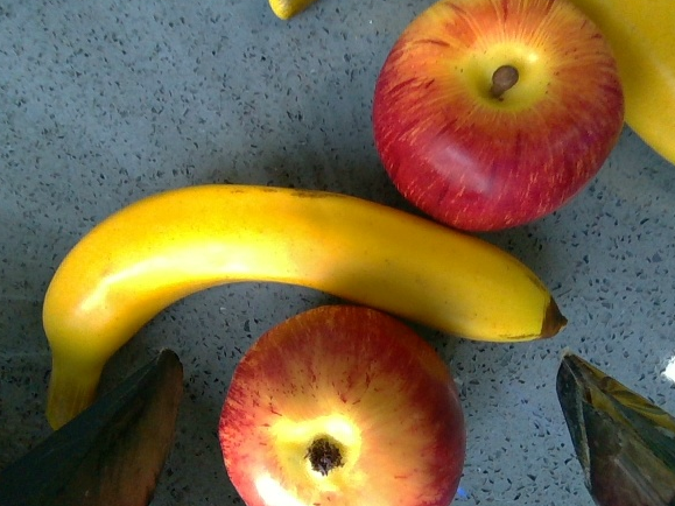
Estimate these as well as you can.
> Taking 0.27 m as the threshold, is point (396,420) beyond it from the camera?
no
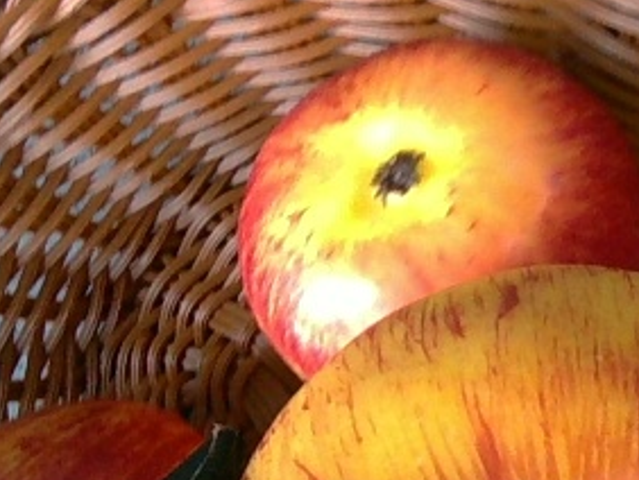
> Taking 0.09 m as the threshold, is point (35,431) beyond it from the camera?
yes
